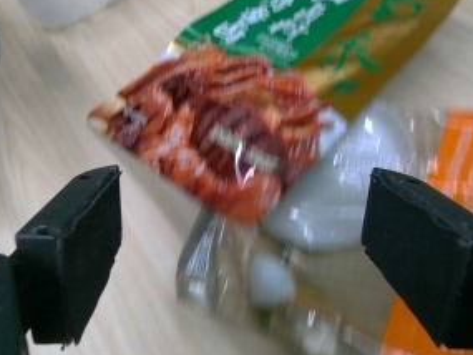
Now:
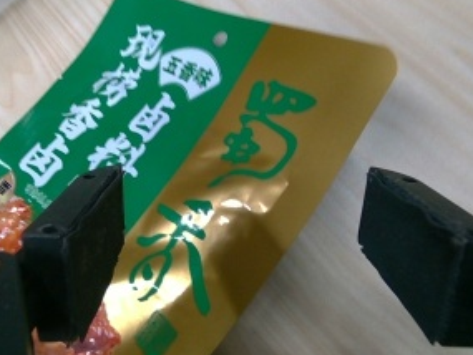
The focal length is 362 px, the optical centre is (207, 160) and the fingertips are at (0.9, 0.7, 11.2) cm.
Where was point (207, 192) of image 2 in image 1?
[365, 31]
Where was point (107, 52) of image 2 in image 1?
out of view
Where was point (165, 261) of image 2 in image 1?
[341, 59]
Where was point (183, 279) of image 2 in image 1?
[353, 67]
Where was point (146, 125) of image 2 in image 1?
[307, 17]
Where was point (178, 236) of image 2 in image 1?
[348, 51]
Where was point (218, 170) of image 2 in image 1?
[367, 23]
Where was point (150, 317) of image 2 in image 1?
[338, 80]
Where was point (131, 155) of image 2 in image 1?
[300, 28]
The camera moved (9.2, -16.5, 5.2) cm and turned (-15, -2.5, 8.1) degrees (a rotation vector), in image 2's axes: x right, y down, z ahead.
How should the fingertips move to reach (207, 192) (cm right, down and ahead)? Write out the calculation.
Match in image 1: (365, 31)
Lens distortion: small
Corrected for the turn = (365, 31) rotated by (15, 2.5, -8.1) degrees = (380, -122)
Disparity in y = -122 - 192 = -314 px
Pixels from centre = -122 - 160 = -282 px
Depth = (focal length * move down - pixels from centre * move ahead) / disparity = (362 * (-16.5) - (-282) * 5.2) / (-314) = (-5973 - (-1466.4)) / (-314) = -4506.6 / (-314) = 14.4 cm
Right of the camera = (x - centre x) * depth / focal length = (207 - 207) * 14.4 / 362 = 0.0 cm
Down from the camera = (y - centre y) * depth / focal length = (192 - 160) * 14.4 / 362 = 1.3 cm
From the fingertips = (right, down, depth) - fingertips = (0.0, 1.3, 14.4) - (0.9, 0.7, 11.2) = (-0.9, 0.6, 3.2) cm
Would closing now pinch that exact spot? no
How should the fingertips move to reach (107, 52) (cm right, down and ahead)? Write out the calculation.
Match in image 1: out of view, so can't triangulate
Depth ≈ 19.3 cm
Right of the camera = (x - centre x) * depth / focal length = (107 - 207) * 19.3 / 362 = -5.3 cm
Down from the camera = (y - centre y) * depth / focal length = (52 - 160) * 19.3 / 362 = -5.8 cm
From the fingertips = (right, down, depth) - fingertips = (-5.3, -5.8, 19.3) - (0.9, 0.7, 11.2) = (-6.2, -6.5, 8.1) cm
Would closing now pinch that exact spot? no
